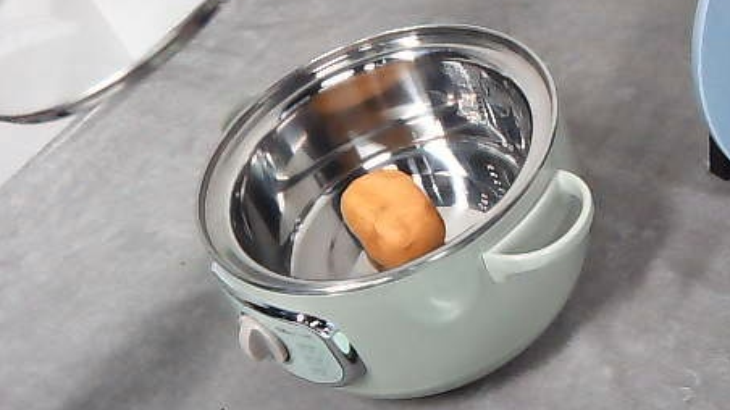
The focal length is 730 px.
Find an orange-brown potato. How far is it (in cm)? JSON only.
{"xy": [394, 220], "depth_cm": 46.5}
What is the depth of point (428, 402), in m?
0.492
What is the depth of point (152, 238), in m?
0.692
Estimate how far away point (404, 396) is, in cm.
46.9
